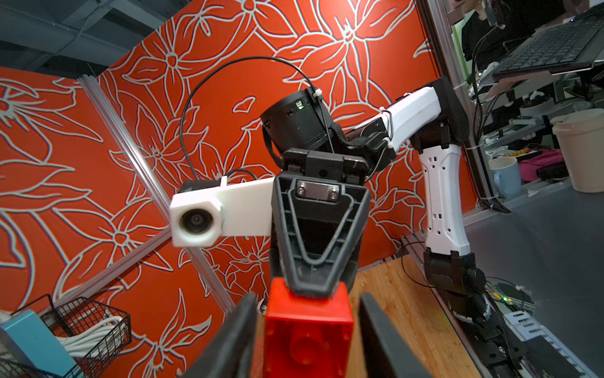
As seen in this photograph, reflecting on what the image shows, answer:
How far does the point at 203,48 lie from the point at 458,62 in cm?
75.7

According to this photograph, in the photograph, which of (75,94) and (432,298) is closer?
(432,298)

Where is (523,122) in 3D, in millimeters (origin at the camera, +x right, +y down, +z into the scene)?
(978, -251, 945)

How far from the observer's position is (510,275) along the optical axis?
45.6 cm

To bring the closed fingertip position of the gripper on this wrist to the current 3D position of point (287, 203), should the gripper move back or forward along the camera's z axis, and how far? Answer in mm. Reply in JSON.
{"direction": "forward", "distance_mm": 42}

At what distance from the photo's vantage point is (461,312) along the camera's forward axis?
0.41 metres

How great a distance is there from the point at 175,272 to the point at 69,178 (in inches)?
15.62

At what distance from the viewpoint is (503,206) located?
626 millimetres

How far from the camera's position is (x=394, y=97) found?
64.3cm

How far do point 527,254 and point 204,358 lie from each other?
2.235ft

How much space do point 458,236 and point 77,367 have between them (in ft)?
2.25

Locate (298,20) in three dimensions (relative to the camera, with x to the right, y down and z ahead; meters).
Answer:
(-0.021, -0.451, 0.629)

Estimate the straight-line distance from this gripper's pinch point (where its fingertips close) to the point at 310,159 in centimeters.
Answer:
10.7

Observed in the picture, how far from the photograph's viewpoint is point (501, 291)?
435mm

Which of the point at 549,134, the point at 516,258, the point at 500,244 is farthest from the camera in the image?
the point at 549,134

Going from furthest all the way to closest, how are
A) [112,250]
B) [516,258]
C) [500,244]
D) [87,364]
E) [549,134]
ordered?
[549,134] > [112,250] > [500,244] > [516,258] > [87,364]

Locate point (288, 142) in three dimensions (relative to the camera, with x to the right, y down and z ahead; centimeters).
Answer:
(-1.9, -4.1, 22.9)

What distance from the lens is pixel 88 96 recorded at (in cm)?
69.8

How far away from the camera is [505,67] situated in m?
0.47

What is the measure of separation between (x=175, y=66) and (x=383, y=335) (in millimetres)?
873

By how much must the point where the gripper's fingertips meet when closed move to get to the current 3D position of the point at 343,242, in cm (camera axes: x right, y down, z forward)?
(1.9, -2.2, 1.3)

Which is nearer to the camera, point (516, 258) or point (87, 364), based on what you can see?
point (87, 364)

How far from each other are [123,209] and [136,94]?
37.1 centimetres

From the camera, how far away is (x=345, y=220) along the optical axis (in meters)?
0.13

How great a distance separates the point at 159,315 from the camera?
2.123 feet

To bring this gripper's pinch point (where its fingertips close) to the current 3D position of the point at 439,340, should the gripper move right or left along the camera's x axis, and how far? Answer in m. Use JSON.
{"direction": "right", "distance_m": 0.044}
